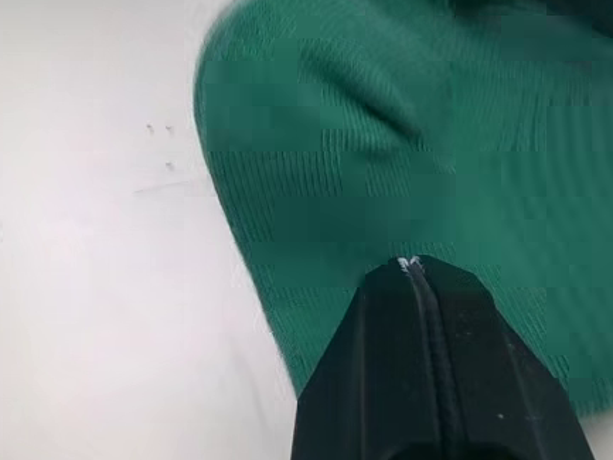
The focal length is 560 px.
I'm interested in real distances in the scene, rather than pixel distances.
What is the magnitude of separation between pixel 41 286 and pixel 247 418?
5.1 cm

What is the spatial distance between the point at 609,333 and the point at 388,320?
0.052 metres

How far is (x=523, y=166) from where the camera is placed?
11.2 centimetres

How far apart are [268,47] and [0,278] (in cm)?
7.3

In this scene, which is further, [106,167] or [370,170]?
[106,167]

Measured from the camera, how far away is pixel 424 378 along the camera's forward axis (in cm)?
6.2

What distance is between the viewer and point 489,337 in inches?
2.64

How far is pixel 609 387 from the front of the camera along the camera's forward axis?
9.2 centimetres

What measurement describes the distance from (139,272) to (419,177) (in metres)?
0.060

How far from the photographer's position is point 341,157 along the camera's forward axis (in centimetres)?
10.1

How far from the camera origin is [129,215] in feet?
0.406

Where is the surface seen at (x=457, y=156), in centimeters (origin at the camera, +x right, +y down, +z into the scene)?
(3.1, -1.5, 11.1)

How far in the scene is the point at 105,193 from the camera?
0.127 meters

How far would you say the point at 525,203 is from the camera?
0.356 feet

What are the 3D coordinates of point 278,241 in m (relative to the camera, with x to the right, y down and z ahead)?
(-0.005, 0.002, 0.102)

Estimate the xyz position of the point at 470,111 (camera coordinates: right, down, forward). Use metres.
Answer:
(0.035, -0.025, 0.115)

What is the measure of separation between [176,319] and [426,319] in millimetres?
60

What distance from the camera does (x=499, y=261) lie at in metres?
0.103

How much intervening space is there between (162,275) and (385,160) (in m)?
0.051
